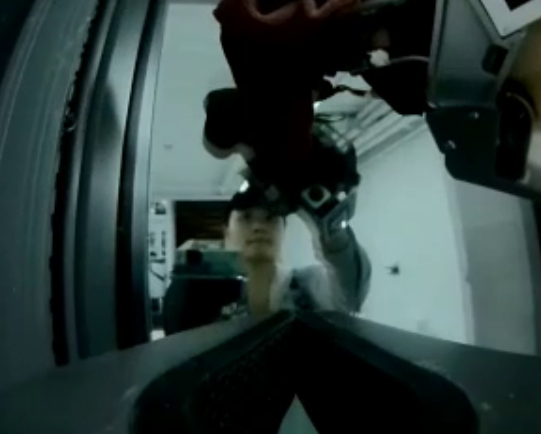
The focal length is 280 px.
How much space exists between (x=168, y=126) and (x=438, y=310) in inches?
134.80

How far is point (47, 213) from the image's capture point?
0.084m

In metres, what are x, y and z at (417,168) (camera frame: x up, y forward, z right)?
(0.469, 2.635, 1.500)

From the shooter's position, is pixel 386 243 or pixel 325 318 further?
pixel 386 243

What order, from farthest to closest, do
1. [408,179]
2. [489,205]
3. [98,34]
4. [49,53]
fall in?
[408,179] > [489,205] > [98,34] > [49,53]

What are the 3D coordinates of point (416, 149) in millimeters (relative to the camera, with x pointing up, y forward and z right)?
(663, 2615, 1484)

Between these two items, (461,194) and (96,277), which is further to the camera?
(461,194)

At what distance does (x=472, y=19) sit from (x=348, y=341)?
113 millimetres

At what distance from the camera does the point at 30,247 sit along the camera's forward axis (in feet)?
0.253

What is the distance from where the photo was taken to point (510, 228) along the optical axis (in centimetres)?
50.6

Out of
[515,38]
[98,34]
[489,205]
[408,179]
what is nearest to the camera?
[515,38]

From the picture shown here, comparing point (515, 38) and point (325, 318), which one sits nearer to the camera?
point (515, 38)

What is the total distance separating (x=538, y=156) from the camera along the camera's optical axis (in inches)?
4.08

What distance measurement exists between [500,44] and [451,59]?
19 mm

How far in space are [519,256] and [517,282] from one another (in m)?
0.059

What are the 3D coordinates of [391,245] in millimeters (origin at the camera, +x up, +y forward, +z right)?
(-354, 3163, 1404)

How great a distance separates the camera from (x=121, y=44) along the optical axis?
13.8 cm

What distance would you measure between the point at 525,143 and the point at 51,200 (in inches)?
7.90

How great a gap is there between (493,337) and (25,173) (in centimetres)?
85.2

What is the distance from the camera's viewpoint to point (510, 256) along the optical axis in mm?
513

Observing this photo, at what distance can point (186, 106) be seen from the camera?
2646 millimetres

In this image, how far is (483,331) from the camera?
0.603 meters

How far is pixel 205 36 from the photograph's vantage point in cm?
175.9
